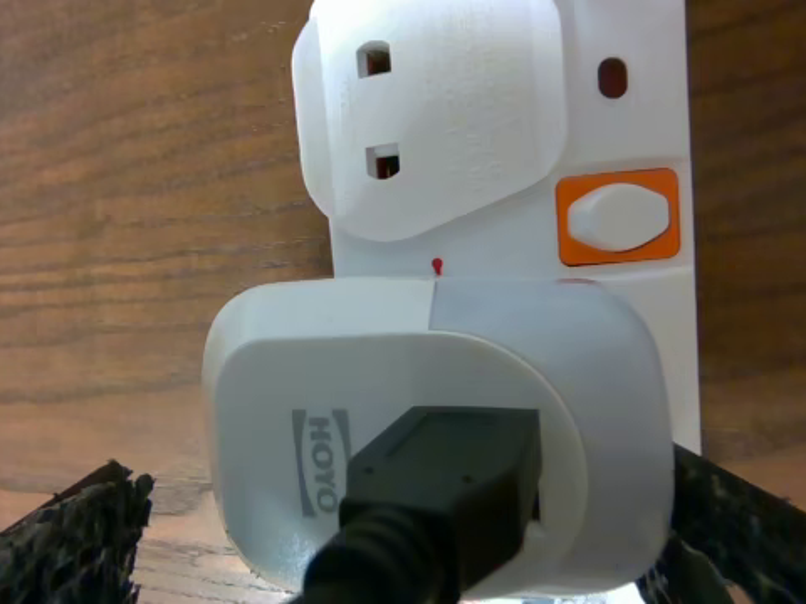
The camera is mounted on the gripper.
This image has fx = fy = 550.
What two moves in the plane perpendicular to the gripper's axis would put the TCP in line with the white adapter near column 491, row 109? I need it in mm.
23 millimetres right, 62 millimetres up
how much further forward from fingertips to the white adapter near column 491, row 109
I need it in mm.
25 millimetres
